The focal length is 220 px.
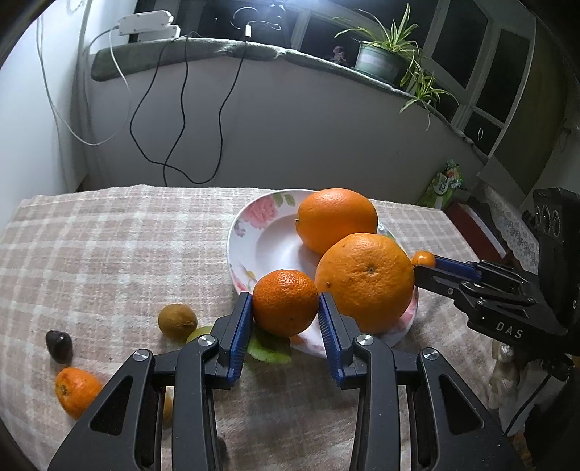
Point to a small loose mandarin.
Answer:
(76, 391)

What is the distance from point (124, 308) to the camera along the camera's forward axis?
135mm

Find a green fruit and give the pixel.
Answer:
(199, 332)

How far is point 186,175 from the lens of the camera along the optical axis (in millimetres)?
503

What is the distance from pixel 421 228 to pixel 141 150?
60.0cm

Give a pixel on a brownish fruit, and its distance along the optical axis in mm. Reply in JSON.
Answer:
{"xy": [177, 321], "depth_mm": 125}

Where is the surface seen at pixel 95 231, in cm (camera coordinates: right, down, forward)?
(-19.6, -1.0, 16.8)

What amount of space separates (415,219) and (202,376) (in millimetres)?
392

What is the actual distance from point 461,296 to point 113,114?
634mm

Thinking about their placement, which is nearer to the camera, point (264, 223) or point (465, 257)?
point (264, 223)

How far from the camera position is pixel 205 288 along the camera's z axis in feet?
0.559

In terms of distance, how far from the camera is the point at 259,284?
0.117 meters

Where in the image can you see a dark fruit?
(59, 345)

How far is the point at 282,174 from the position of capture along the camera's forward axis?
596mm

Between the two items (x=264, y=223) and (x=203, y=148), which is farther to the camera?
(x=203, y=148)

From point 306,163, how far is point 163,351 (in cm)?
56.3

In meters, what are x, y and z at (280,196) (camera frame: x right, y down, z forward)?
(-0.006, -0.046, 0.225)

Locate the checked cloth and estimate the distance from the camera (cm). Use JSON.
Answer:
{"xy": [108, 253], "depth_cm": 15.9}

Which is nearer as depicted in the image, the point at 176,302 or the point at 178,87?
the point at 176,302

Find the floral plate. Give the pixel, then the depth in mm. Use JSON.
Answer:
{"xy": [246, 235], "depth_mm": 184}

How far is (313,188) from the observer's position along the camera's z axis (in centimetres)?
65.8

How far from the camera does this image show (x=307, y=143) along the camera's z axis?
1.767 ft

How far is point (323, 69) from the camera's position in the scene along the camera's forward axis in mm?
394
